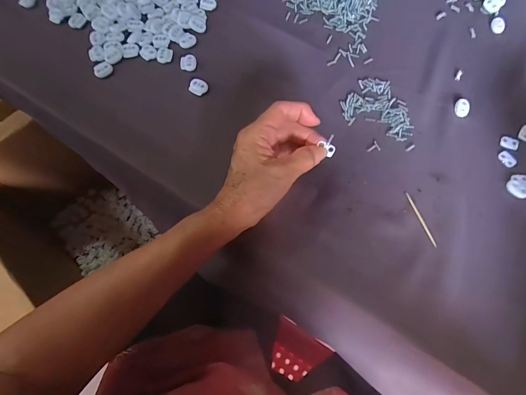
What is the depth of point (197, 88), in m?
0.38
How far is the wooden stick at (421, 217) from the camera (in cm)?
33.1
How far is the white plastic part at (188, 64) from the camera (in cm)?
40.0
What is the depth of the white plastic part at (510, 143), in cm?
36.3
